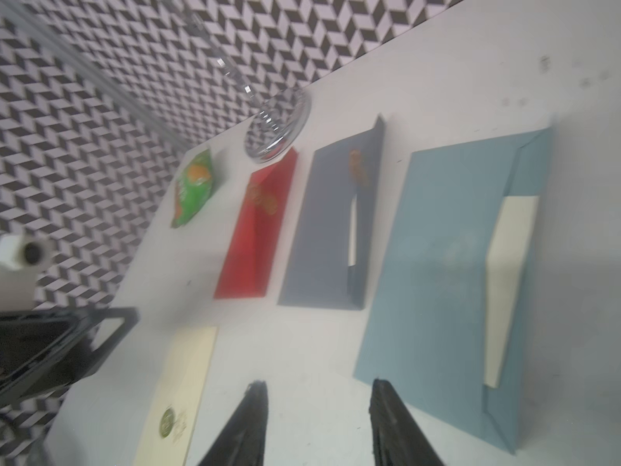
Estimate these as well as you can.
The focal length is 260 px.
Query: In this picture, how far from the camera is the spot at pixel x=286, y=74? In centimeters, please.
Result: Looks like 51.7 centimeters.
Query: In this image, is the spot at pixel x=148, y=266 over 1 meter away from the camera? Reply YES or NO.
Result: NO
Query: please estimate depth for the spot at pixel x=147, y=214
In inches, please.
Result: Depth: 28.4 inches.
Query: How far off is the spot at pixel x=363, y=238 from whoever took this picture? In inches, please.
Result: It's 10.3 inches away.
